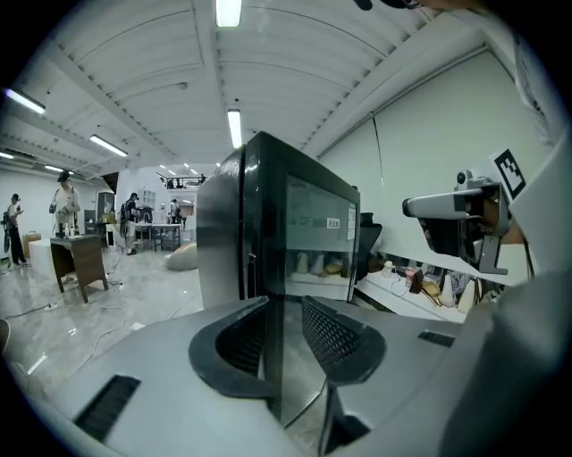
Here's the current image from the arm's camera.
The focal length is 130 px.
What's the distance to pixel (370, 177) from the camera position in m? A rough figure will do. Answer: 1.6 m.
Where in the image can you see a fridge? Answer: (268, 223)
